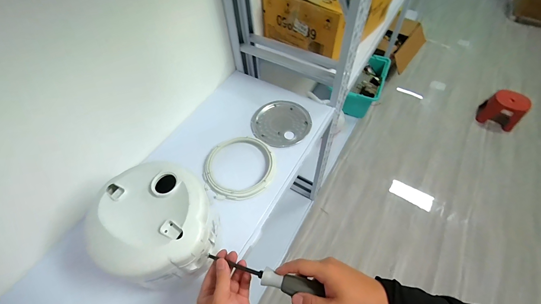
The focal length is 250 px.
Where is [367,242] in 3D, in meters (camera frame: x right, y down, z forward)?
(0.618, 0.577, 1.579)

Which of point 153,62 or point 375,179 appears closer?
point 153,62

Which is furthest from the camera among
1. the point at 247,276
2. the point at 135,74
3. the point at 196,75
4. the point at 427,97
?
the point at 427,97

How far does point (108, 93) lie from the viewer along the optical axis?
77.1 centimetres

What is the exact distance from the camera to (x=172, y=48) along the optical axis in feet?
2.647

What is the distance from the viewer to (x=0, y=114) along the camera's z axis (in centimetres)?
63.3

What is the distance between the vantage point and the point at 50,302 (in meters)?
0.544

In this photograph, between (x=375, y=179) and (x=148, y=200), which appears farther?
(x=375, y=179)

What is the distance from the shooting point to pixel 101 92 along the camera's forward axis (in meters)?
0.761

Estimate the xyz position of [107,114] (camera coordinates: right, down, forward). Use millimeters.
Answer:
(-504, -117, 775)

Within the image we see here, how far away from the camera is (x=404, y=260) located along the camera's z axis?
152.7 cm

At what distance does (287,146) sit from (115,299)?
0.550 m

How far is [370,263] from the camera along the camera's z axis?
1.518 meters

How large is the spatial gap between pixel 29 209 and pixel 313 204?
1.369m

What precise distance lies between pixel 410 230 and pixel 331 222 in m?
0.512

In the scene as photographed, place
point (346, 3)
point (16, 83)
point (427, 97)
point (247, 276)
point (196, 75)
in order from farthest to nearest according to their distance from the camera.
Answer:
point (427, 97), point (196, 75), point (16, 83), point (346, 3), point (247, 276)

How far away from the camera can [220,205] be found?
0.655 metres

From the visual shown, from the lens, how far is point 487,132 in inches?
74.83

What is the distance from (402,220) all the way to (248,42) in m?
1.469

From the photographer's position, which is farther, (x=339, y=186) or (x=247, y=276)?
(x=339, y=186)

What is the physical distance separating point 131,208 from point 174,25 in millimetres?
601

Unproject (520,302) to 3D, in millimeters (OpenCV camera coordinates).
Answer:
(1343, 807, 1323)

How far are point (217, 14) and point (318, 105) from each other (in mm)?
438
